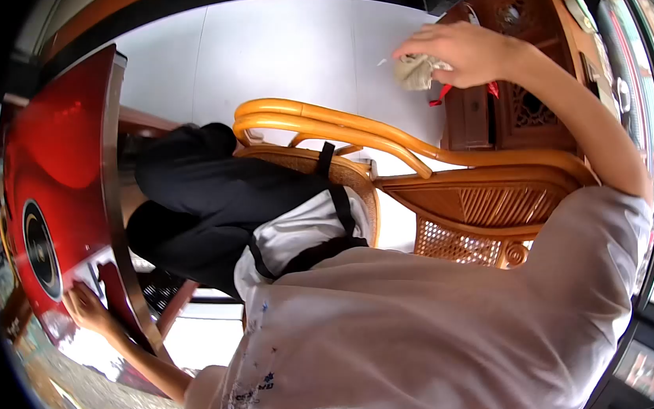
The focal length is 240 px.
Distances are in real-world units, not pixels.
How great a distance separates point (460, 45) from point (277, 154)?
0.50 meters

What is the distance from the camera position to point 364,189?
677 millimetres

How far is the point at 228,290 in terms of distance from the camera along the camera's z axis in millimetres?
538

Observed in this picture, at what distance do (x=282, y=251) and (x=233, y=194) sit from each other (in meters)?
0.14

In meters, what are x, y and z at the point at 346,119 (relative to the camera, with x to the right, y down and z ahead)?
(0.031, -0.148, 0.406)

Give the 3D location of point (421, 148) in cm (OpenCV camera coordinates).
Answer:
(17.9, -10.6, 42.9)

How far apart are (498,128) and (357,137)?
0.57m

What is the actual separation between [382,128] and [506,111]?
0.54 m

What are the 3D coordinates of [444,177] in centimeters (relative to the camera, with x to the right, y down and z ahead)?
(23.4, -5.3, 44.3)

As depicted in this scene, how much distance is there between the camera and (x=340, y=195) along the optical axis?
0.48m

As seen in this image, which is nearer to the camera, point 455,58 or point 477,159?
point 455,58

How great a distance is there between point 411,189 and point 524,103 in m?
0.49

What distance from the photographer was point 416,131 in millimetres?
1079

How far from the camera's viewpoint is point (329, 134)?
0.42 meters

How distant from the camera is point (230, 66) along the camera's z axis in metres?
0.91

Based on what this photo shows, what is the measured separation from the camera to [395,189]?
61.0 cm

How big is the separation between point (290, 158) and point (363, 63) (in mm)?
736

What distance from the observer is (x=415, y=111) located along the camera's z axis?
106.9cm

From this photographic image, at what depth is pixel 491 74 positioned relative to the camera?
7.82 inches
